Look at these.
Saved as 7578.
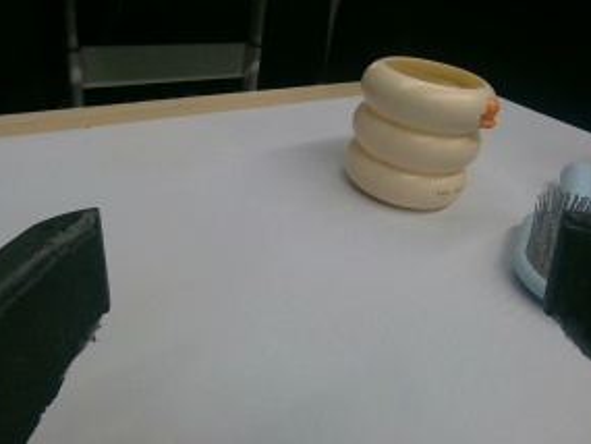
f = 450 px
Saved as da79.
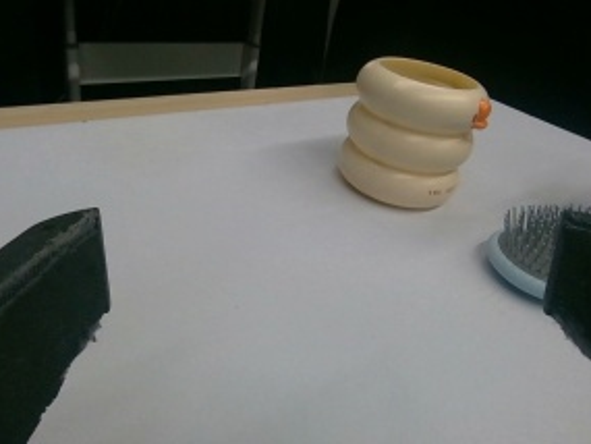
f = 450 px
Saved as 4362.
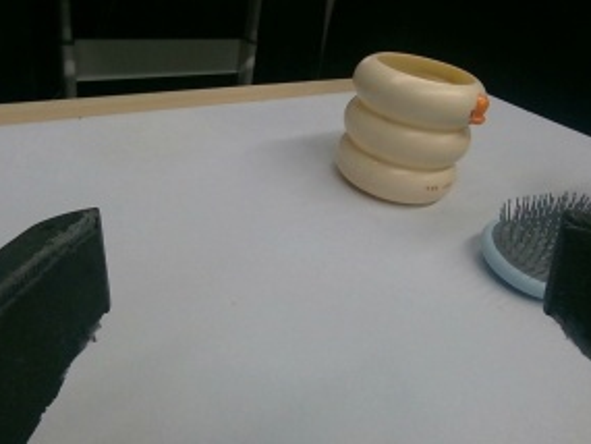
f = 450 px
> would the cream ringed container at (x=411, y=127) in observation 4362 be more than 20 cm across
Nope.
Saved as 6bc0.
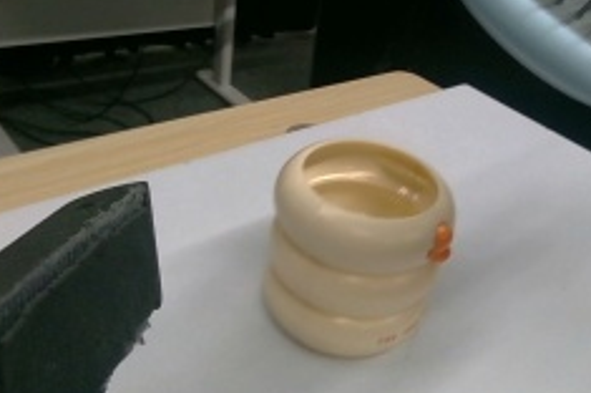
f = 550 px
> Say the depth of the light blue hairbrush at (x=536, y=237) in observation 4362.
31.1 cm.
